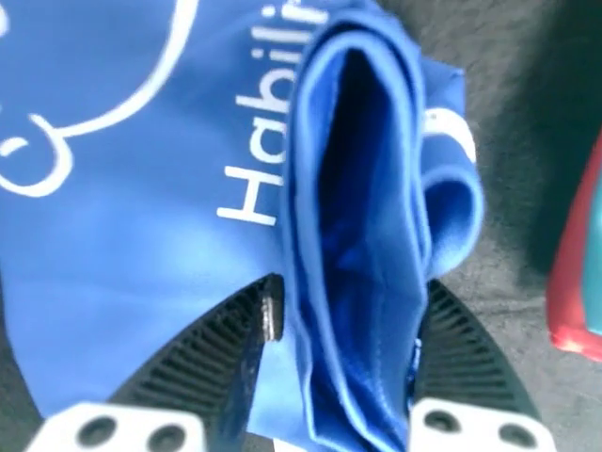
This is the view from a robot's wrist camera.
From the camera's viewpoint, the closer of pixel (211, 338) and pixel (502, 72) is pixel (211, 338).
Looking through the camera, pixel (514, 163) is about fourteen centimetres away.
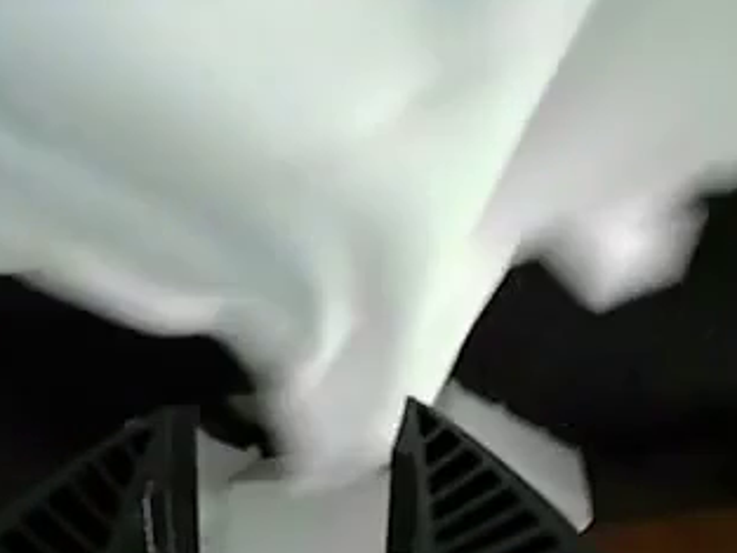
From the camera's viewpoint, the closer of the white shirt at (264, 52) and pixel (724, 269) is the white shirt at (264, 52).
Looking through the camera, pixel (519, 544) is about twelve centimetres away.
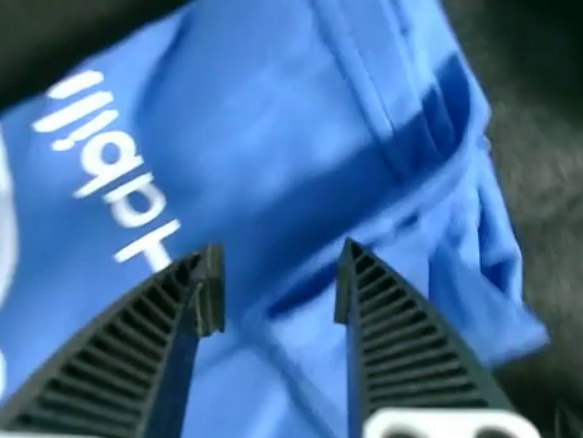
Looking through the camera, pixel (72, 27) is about seventeen centimetres away.
